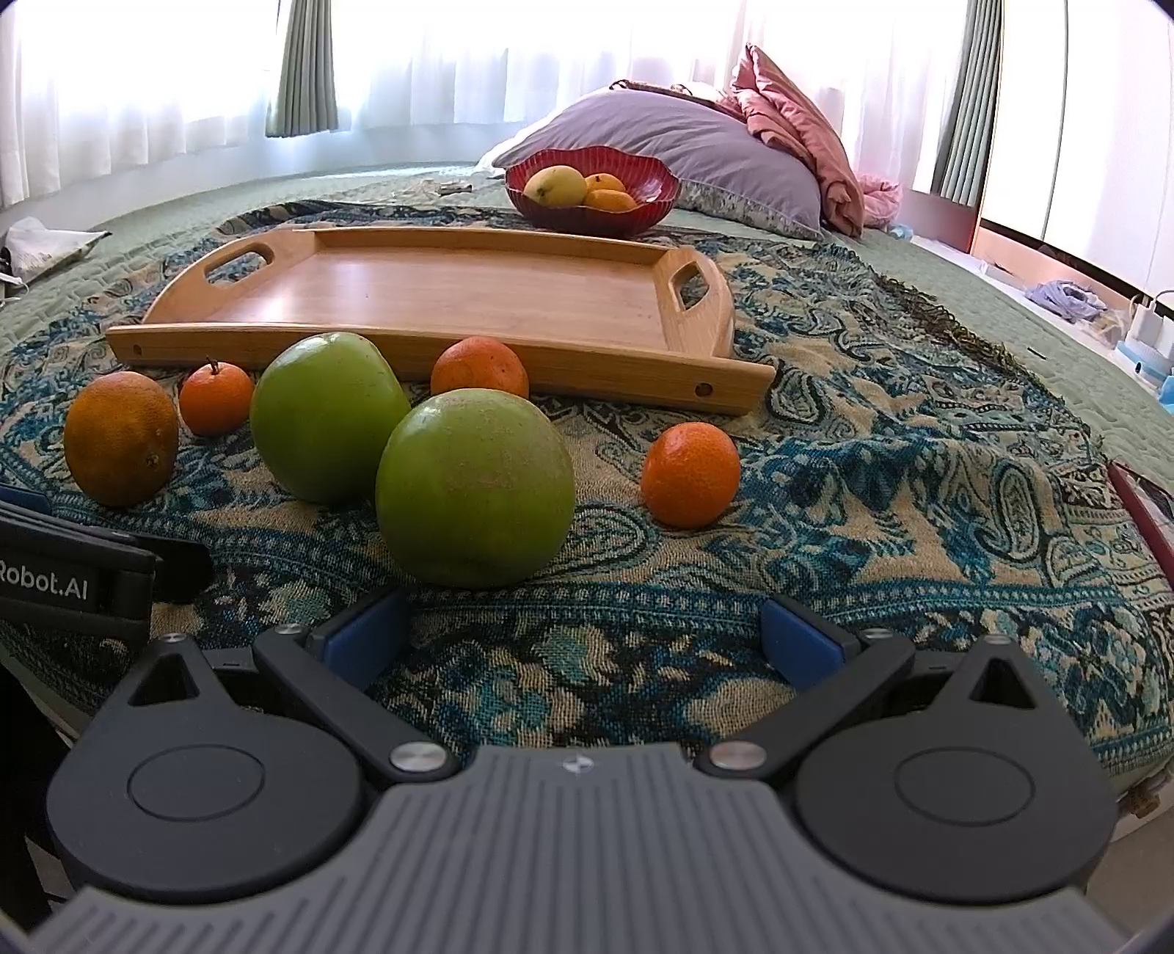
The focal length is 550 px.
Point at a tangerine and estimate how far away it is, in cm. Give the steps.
Location: (690, 475)
Endpoints: (690, 422), (690, 529)
Size in the image = 529 - 422 = 107 px
Actual size ≈ 3.5 cm
Distance = focal length · actual size / size in the image = 550 · 3.5 / 107 = 18.0 cm
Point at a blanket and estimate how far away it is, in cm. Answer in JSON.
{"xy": [918, 478], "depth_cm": 19.2}
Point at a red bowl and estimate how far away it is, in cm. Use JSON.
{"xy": [639, 213], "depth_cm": 57.1}
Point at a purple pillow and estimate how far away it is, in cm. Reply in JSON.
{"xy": [698, 158], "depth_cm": 87.2}
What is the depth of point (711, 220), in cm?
84.2
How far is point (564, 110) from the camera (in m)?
1.02
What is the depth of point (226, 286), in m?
0.33
